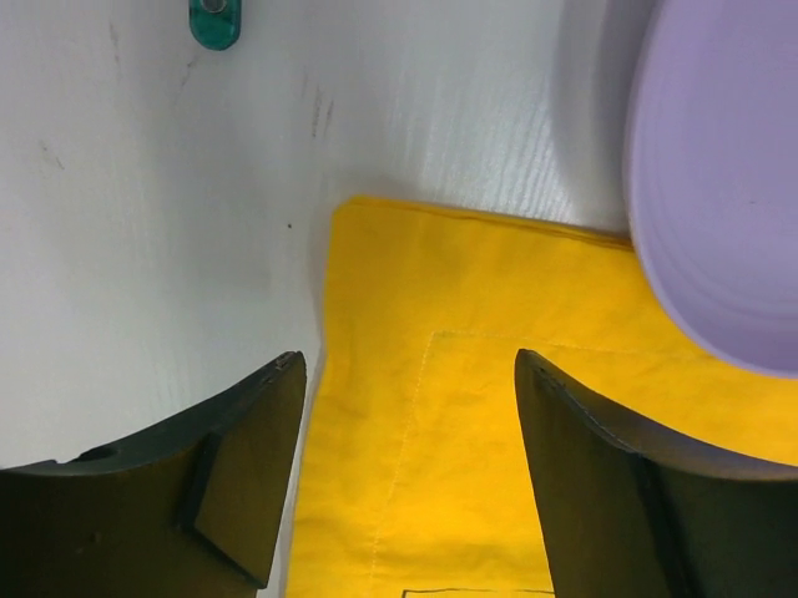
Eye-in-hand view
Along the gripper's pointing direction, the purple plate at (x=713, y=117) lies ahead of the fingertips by 6.1 centimetres.
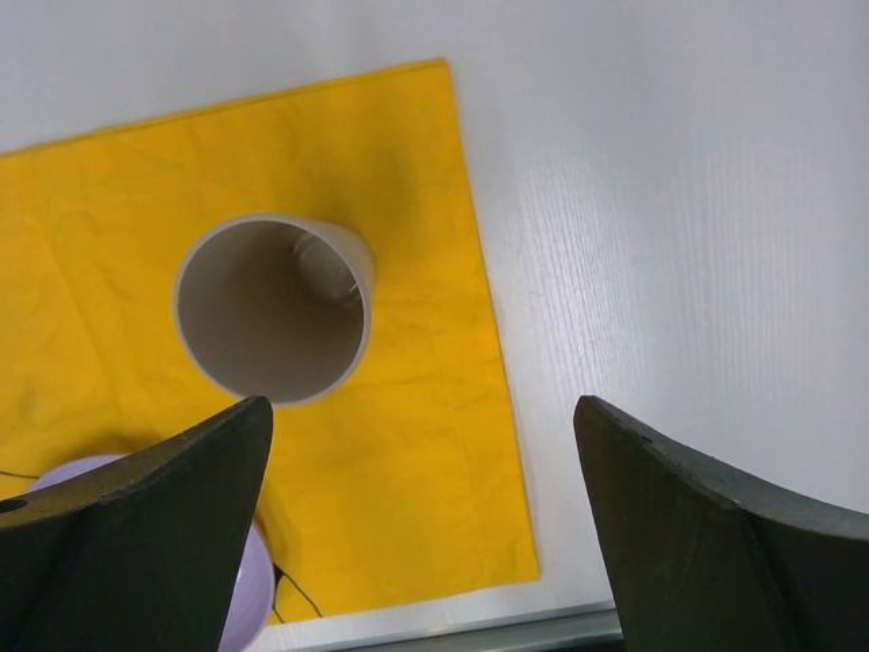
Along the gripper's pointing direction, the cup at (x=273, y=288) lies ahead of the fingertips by 15.0 centimetres.
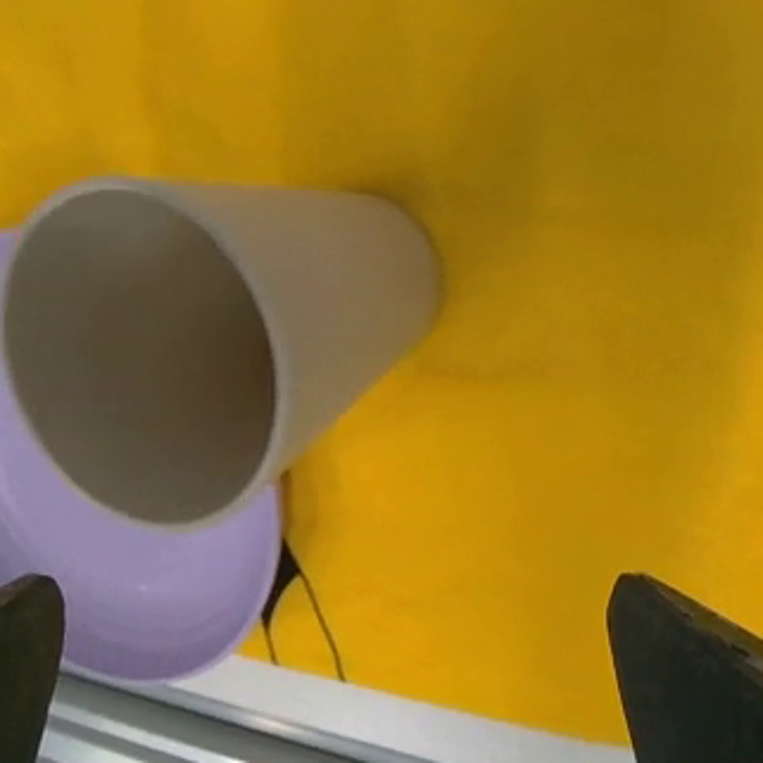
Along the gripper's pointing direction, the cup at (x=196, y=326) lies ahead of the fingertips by 13.8 centimetres.
